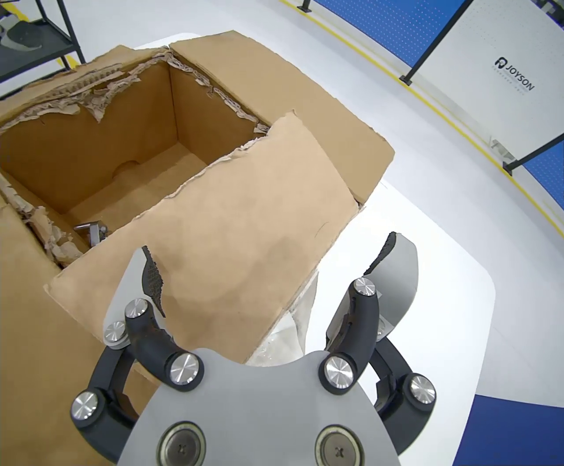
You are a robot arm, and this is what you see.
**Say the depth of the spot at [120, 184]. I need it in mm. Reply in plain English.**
The spot at [120, 184] sits 335 millimetres from the camera.

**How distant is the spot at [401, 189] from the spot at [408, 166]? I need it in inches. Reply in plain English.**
A string stretched from the spot at [408, 166] to the spot at [401, 189] would measure 11 inches.

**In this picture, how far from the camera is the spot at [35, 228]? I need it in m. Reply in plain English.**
The distance between the lens and the spot at [35, 228] is 0.16 metres.

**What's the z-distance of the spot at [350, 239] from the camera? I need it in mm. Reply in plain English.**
Along the camera's viewing axis, the spot at [350, 239] is 406 millimetres out.

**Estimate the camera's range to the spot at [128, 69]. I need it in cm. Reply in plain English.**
The spot at [128, 69] sits 24 centimetres from the camera.

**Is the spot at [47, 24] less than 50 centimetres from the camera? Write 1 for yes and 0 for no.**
0

